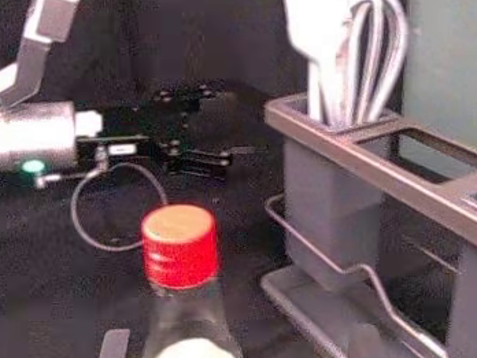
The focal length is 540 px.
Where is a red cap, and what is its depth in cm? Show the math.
Pixel: (181, 261)
Edges: (176, 204), (183, 288)
Size in pixels = √((183 − 176)² + (288 − 204)²) = 84 px
Physical size ≈ 3.5 cm
Depth = focal length × physical size / size in pixels = 540 × 3.5 / 84 = 22.5 cm
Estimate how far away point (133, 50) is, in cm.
89.9
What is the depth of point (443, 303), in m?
0.410
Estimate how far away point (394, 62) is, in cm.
31.5
